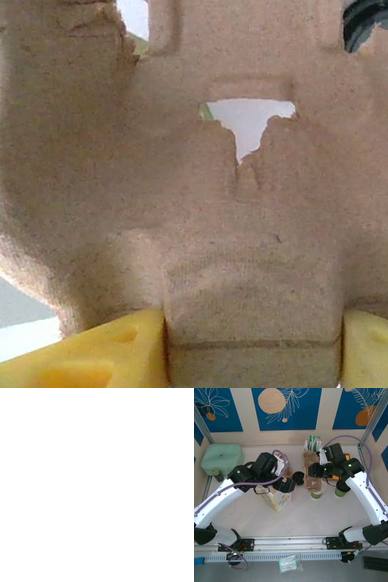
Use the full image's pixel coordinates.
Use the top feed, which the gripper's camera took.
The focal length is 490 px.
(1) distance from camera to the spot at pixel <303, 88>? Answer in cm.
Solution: 10.1
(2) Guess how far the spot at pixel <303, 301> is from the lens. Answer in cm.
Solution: 8.4
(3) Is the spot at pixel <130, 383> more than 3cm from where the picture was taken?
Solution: yes
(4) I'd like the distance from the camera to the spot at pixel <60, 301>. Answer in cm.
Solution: 9.1
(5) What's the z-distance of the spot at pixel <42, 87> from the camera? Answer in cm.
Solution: 8.5
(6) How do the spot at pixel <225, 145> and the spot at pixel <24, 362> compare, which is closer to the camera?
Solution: spot at pixel <24, 362>
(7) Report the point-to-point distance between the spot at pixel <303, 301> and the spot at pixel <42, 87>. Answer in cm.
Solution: 5.8
